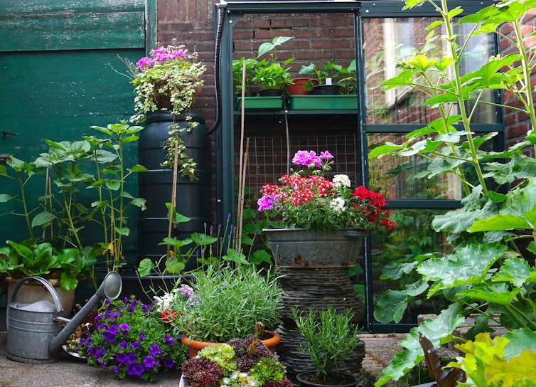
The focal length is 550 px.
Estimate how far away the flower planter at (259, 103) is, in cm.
344.1
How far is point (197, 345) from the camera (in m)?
2.070
